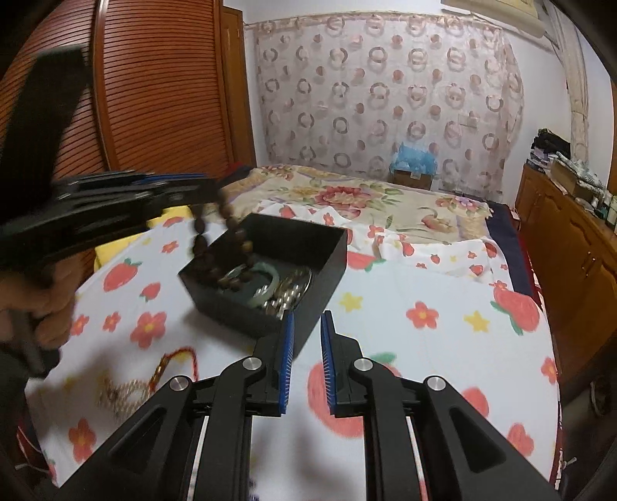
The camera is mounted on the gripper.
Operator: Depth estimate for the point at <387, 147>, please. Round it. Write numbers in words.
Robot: one hundred seventy-four centimetres
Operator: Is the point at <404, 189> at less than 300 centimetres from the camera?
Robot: yes
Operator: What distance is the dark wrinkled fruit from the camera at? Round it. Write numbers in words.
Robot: no dark wrinkled fruit in view
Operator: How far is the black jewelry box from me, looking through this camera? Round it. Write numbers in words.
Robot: twenty-eight centimetres
